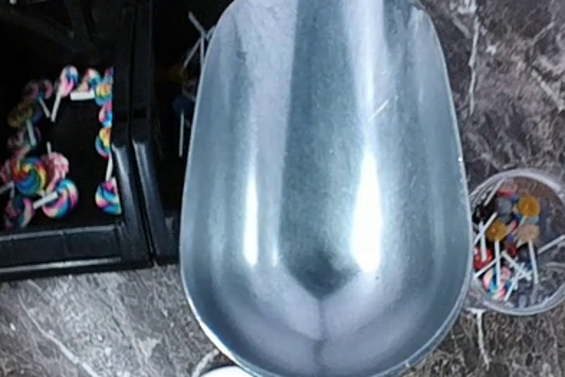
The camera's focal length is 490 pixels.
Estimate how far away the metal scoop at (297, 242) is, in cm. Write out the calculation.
Actual size ~ 5.7 cm
Edges: (181, 253), (469, 227)
Size in pixels = sqrt((469 - 181)**2 + (253 - 227)**2) = 289 px
Distance from the camera = focal length * actual size / size in pixels = 490 * 5.7 / 289 = 9.7 cm
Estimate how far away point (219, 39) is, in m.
0.116
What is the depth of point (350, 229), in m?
0.107
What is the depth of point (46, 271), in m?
0.224
